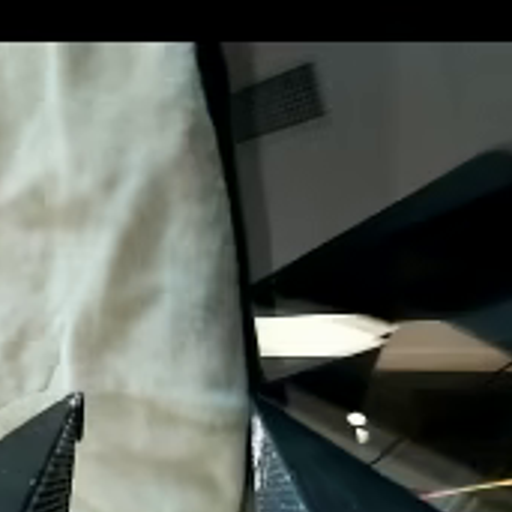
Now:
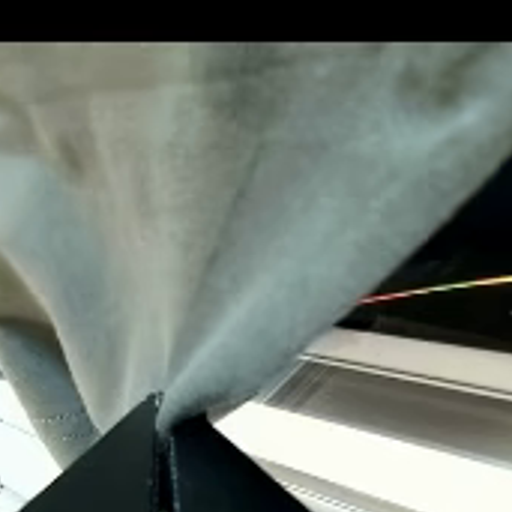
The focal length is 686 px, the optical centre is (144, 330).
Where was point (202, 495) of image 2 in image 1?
on the gripper
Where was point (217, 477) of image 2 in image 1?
on the gripper
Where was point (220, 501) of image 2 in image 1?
on the gripper
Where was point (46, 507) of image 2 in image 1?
on the gripper
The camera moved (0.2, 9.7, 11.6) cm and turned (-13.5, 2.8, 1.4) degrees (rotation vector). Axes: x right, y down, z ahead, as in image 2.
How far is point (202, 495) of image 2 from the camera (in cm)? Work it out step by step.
Same point in image 1: it moves with the camera, so can't triangulate
Depth ≈ 11.2 cm
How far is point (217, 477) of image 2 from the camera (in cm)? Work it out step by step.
Same point in image 1: it moves with the camera, so can't triangulate
Depth ≈ 11.8 cm
